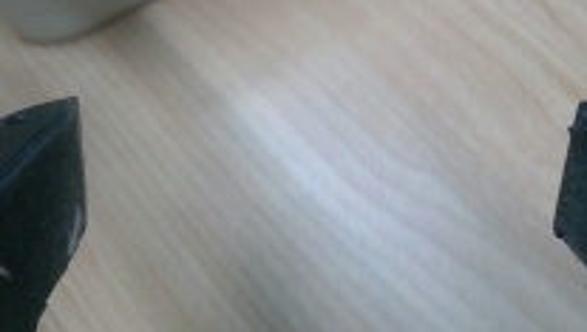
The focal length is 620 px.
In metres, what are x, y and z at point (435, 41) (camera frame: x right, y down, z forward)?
(0.055, -0.049, 0.239)

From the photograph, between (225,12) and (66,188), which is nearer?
(66,188)

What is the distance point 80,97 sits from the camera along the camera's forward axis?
231 millimetres

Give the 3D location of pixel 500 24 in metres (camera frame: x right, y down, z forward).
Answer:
(0.081, -0.056, 0.242)

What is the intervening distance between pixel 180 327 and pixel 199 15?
5.12 inches

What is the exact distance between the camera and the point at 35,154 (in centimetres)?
7.7

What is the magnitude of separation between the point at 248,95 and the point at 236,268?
0.223 feet

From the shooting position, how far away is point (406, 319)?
0.596ft

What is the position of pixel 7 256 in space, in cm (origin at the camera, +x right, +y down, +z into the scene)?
(-3.3, 1.1, 7.1)

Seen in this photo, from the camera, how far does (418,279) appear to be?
0.188 m

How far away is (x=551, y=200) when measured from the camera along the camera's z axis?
200 mm

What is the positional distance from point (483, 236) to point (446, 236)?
0.036 feet

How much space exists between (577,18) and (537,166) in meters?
0.074

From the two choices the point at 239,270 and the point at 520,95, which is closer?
the point at 239,270

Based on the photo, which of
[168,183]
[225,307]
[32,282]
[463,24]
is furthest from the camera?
[463,24]

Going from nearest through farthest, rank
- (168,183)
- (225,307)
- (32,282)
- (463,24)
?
(32,282) < (225,307) < (168,183) < (463,24)

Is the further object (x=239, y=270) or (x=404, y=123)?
(x=404, y=123)

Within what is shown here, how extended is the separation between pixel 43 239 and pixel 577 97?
0.646ft

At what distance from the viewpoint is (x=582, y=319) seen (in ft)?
0.591

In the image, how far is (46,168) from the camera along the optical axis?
3.16 inches

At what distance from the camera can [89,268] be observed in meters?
0.193

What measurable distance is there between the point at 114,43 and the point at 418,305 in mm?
154

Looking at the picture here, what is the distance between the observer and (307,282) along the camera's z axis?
0.189 m
